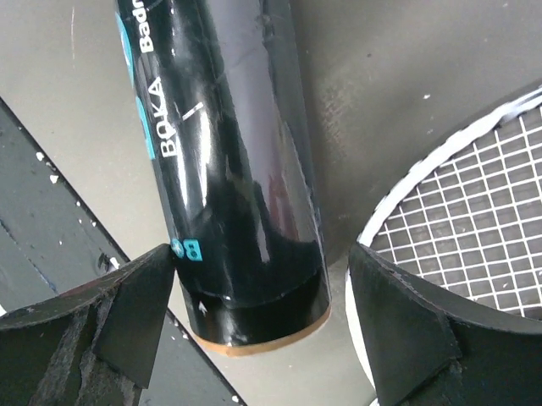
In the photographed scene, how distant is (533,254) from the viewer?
14.8 cm

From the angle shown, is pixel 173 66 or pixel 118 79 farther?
pixel 118 79

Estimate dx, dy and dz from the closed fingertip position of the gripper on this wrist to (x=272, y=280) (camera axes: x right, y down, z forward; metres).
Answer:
(0.004, 0.008, -0.026)

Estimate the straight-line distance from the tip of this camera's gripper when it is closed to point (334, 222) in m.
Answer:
0.04

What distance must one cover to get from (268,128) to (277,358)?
14.7 cm

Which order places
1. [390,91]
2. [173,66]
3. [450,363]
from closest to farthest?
[450,363] → [173,66] → [390,91]

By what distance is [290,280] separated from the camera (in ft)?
0.41

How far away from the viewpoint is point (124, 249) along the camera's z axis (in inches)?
8.35

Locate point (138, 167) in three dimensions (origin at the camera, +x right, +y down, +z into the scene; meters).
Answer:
(-0.078, -0.022, 0.196)

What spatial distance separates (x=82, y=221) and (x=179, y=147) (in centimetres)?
13.6

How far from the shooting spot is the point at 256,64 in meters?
0.11

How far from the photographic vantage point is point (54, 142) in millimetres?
207

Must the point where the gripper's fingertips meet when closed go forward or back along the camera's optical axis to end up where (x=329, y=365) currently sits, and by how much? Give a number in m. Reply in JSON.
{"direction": "forward", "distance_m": 0.044}

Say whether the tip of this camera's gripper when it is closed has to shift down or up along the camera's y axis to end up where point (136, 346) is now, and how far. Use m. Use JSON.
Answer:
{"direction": "down", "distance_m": 0.024}

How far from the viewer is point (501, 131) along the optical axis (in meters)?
0.14

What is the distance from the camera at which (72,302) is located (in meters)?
0.08

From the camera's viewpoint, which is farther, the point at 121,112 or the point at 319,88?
the point at 121,112

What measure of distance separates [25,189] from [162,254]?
0.15 m

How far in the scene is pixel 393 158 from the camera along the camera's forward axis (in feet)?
0.52

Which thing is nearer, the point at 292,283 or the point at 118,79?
the point at 292,283

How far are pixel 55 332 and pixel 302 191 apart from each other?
8.9cm

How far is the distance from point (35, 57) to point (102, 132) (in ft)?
0.20

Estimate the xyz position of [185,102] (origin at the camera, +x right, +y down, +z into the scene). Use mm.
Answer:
(-29, -35, 113)

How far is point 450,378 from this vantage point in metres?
0.07

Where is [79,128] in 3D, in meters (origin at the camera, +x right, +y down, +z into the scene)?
(-0.117, -0.047, 0.200)

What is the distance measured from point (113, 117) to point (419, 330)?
18.8cm

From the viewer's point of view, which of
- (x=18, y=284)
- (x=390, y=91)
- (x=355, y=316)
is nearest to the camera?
(x=390, y=91)
